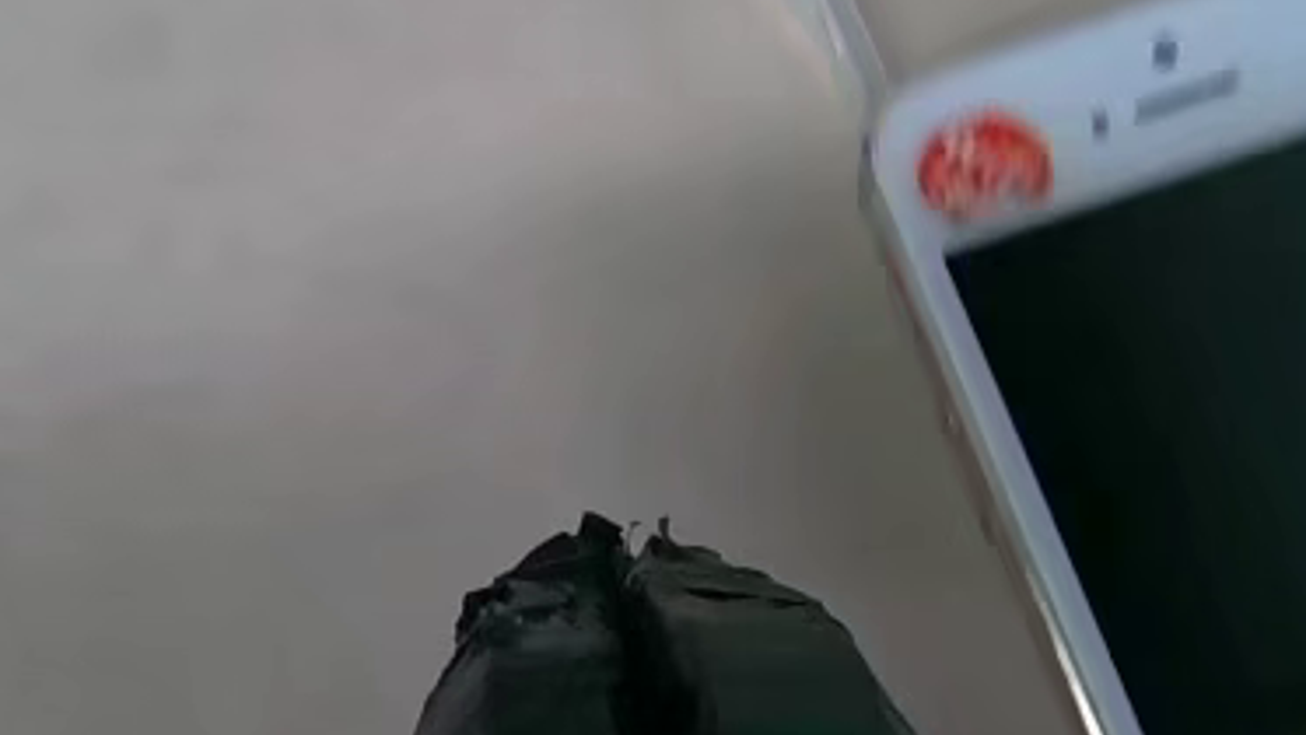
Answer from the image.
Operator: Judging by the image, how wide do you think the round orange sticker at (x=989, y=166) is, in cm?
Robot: 1.2
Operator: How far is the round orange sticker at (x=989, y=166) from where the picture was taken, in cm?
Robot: 12.8
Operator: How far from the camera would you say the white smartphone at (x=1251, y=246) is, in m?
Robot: 0.124
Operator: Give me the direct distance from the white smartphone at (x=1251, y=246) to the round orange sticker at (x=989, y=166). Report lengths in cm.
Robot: 2.4
